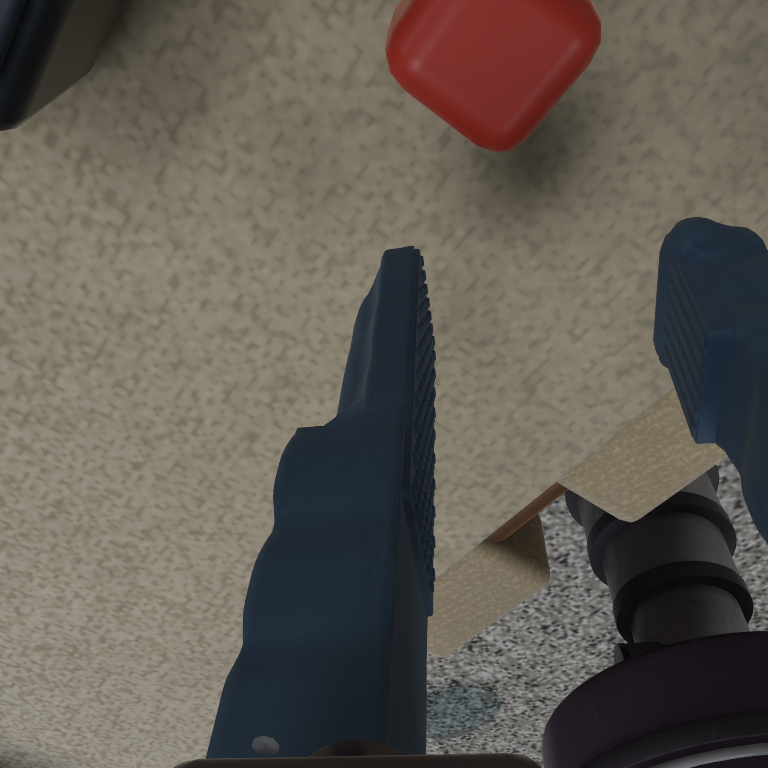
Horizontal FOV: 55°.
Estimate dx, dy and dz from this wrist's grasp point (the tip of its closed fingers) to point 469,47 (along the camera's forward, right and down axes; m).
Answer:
(-0.066, 0.003, -0.040)

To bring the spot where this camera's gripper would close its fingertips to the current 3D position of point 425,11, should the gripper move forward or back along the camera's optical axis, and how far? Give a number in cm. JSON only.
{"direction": "back", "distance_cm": 6.7}

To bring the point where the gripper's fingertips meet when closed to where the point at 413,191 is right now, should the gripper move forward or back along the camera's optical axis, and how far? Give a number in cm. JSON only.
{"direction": "forward", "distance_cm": 3.1}

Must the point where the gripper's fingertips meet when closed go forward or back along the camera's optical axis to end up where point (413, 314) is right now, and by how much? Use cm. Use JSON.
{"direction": "back", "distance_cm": 3.6}

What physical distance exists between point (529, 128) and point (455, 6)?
28 mm

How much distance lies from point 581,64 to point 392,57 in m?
0.036

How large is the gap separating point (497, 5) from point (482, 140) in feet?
0.083

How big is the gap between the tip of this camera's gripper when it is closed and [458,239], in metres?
0.049

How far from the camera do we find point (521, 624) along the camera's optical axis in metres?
1.671

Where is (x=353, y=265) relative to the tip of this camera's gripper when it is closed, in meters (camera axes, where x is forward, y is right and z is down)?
(0.047, -0.023, -0.018)

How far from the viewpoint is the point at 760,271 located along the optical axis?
0.157 m

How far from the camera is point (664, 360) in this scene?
0.623 feet

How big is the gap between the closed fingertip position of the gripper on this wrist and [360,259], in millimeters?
54

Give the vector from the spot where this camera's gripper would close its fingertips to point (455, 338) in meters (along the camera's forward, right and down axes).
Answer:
(0.064, 0.013, 0.006)

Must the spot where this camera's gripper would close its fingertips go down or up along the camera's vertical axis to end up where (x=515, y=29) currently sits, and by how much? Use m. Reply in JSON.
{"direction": "up", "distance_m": 0.042}

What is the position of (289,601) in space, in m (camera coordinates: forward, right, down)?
(0.104, -0.013, 0.031)

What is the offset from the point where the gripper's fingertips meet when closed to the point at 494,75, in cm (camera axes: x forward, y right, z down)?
(-6.3, 0.8, -3.6)

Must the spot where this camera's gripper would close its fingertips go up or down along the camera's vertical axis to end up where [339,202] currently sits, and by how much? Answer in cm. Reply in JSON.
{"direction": "up", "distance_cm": 3.6}

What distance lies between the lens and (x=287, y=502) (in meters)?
0.121

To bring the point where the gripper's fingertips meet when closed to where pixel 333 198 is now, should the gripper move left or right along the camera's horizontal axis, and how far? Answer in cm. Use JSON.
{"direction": "left", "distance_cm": 2.9}
